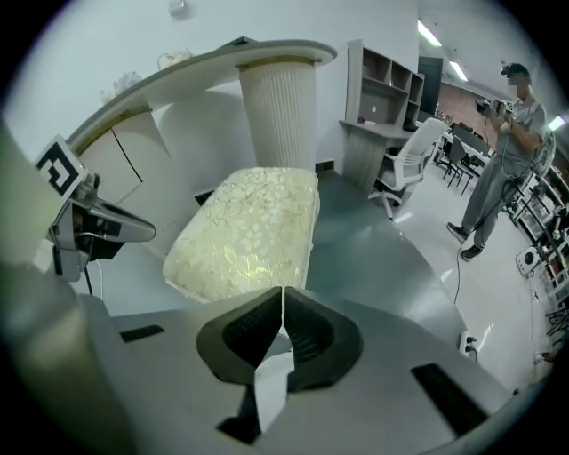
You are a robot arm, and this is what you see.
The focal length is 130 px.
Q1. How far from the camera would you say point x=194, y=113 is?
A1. It's about 540 mm away.

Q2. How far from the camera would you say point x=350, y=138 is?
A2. It's about 879 mm away.

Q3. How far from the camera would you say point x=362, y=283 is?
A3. It's about 522 mm away.

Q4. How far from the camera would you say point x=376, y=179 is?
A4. It's about 881 mm away.

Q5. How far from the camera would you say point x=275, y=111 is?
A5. It's about 357 mm away.

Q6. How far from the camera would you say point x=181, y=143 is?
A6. It's about 630 mm away.

